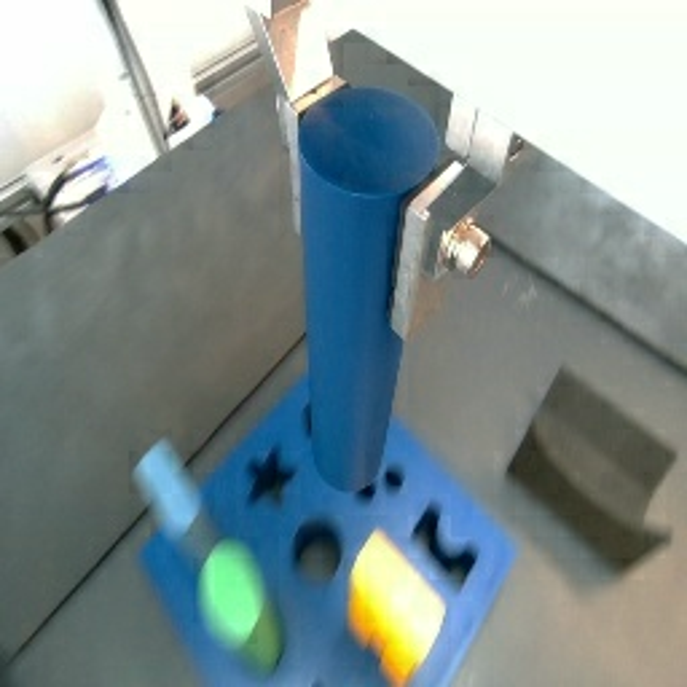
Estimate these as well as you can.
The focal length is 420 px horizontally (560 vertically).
Q: Can you tell how far the surface at x=642, y=277 is from the camera?
a. 95.0cm
b. 50.4cm
A: b. 50.4cm
Q: If I'm looking through this camera, how far away is the surface at x=240, y=167?
a. 68.7cm
b. 46.5cm
A: b. 46.5cm
Q: Say the depth of the surface at x=216, y=371.
a. 45.1cm
b. 21.9cm
A: a. 45.1cm
